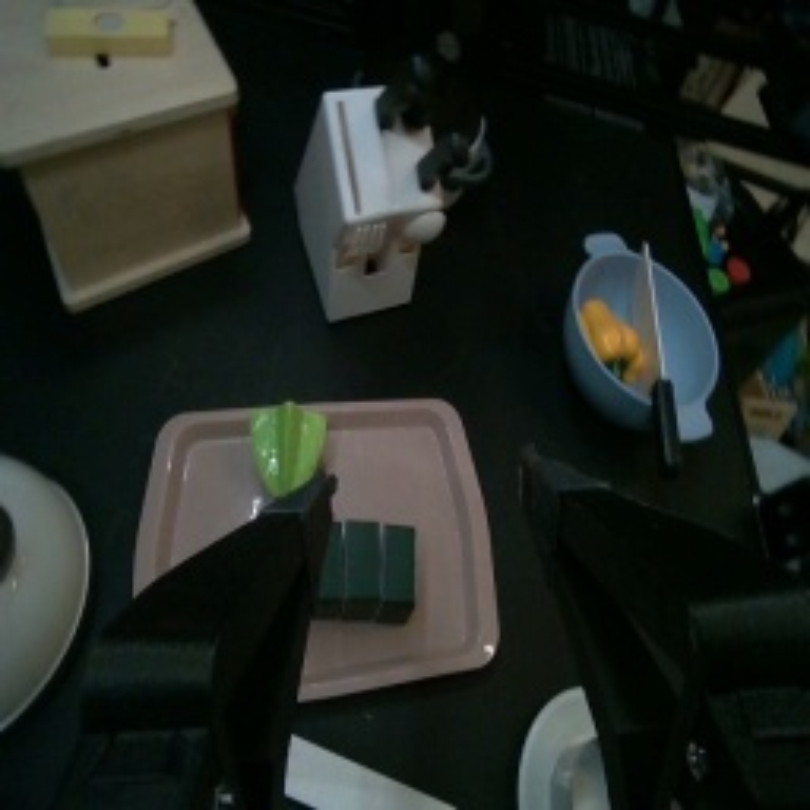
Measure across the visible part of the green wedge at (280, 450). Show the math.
Real size: about 4.1 cm
Edge pixels: (254, 450), (321, 450)
Size in the image = 321 - 254 = 67 px
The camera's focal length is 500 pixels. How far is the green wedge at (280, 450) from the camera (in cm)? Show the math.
Distance from the camera = focal length * real size / size in the image = 500 * 4.1 / 67 = 30.6 cm
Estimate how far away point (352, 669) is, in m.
0.290
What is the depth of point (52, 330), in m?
0.355
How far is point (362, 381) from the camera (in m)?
0.377
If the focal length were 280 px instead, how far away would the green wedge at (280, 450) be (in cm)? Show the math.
Distance from the camera = focal length * real size / size in the image = 280 * 4.1 / 67 = 17.1 cm
